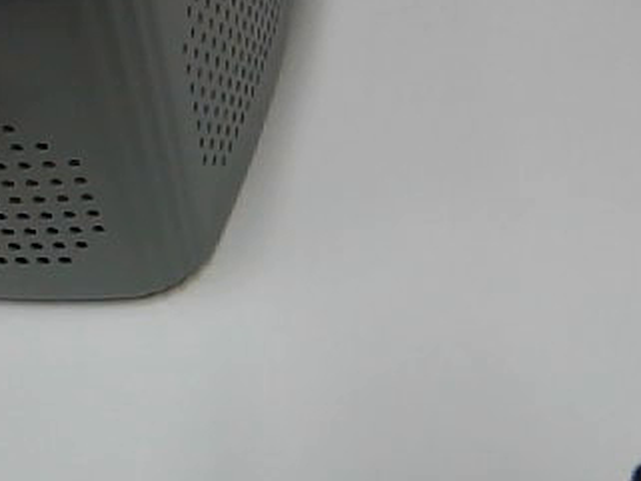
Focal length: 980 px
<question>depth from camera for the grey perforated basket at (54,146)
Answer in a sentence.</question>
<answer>I'd say 0.381 m.</answer>
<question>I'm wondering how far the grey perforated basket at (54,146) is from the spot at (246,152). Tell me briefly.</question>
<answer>roughly 0.150 m</answer>
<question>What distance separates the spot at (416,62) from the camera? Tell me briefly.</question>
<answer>Approximately 0.573 m.</answer>
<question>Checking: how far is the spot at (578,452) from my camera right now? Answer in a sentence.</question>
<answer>I'd say 0.403 m.</answer>
